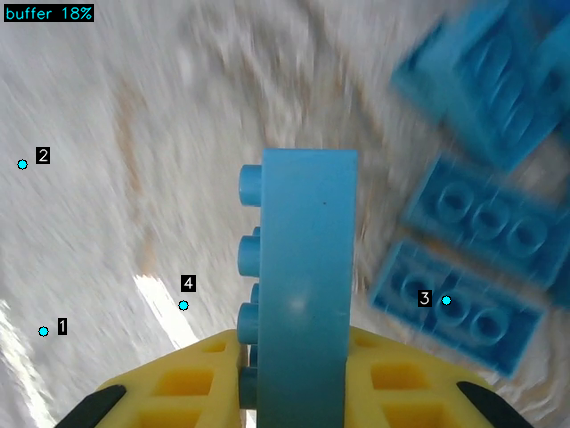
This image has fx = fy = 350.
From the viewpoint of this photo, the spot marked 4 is 18.4cm away.
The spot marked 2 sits 20.5cm from the camera.
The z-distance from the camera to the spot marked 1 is 19.4cm.
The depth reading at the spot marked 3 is 14.8cm.
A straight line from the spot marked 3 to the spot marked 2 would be 24.2cm long.
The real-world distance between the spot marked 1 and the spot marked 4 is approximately 8.5cm.
